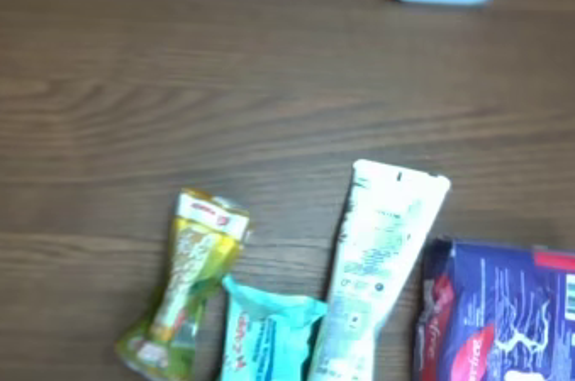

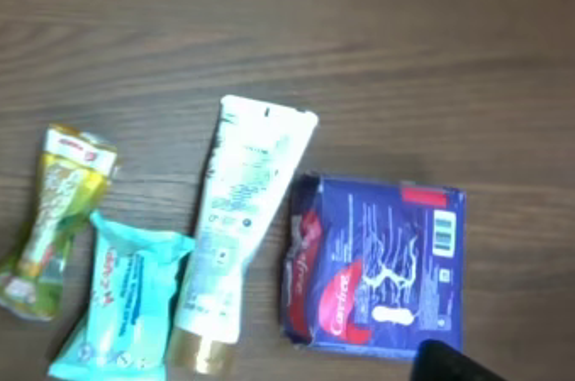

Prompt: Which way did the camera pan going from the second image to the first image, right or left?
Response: left

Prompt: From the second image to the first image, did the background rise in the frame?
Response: no

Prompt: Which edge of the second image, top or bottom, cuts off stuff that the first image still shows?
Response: top

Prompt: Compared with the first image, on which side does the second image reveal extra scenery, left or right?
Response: right

